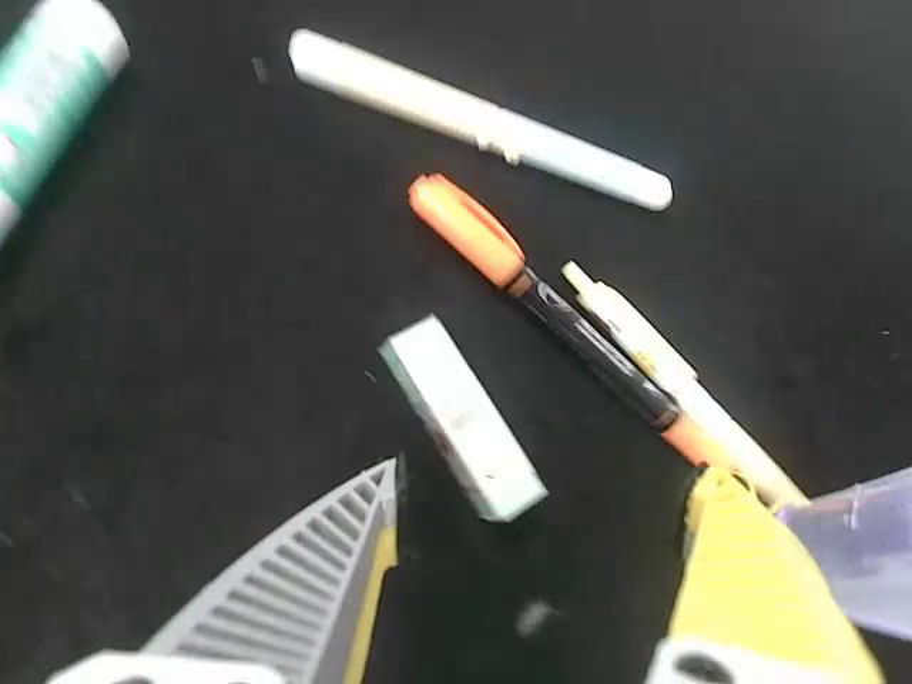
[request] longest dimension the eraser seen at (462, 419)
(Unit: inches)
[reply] Somewhere around 2.5 inches.
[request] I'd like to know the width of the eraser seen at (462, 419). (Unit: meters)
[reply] 0.020 meters or so.
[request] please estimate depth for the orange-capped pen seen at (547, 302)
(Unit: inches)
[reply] Approximately 8.5 inches.
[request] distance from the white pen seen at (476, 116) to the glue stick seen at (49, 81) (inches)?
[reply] That's roughly 5.1 inches.
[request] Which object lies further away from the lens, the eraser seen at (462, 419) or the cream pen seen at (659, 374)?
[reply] The cream pen is farther.
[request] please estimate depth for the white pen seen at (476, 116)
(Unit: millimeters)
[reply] It's roughly 225 millimeters from the lens.
